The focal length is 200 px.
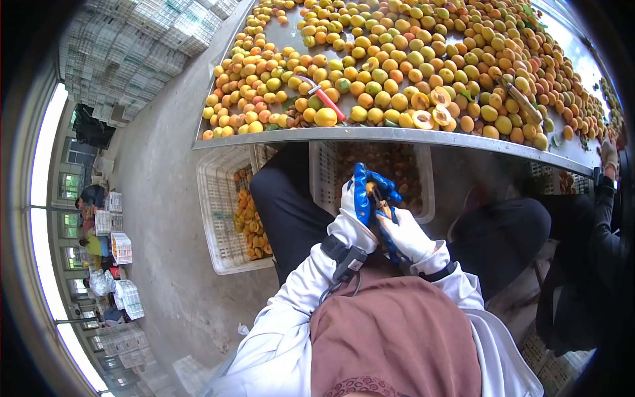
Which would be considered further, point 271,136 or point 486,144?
point 271,136

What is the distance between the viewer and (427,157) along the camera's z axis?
493 mm

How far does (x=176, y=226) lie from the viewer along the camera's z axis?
1257 millimetres

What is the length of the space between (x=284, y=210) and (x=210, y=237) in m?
0.53

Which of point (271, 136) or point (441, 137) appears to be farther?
point (271, 136)

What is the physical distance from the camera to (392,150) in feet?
2.45

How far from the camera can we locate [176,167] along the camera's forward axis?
129.5cm

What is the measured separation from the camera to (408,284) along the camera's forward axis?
313mm

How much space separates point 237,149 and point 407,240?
0.79m

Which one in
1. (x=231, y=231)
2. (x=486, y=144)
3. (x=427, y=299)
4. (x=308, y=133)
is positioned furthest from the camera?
(x=231, y=231)

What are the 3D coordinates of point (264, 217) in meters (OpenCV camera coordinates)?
(-0.143, 0.044, 0.459)

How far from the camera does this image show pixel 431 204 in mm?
493

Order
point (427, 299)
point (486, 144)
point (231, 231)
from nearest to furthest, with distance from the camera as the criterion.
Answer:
1. point (427, 299)
2. point (486, 144)
3. point (231, 231)

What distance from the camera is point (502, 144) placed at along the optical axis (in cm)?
27.8

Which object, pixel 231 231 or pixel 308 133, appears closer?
pixel 308 133

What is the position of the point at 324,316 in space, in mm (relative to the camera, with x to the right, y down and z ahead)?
(-2, 174, 262)

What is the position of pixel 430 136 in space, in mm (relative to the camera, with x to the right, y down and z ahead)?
(199, -116, 335)

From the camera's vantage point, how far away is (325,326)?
248mm

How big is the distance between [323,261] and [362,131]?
0.855 ft

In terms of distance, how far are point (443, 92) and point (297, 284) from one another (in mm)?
490

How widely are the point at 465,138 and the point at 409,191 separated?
0.33m

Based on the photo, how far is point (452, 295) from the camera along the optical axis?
27.5cm

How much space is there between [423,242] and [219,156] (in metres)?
0.86
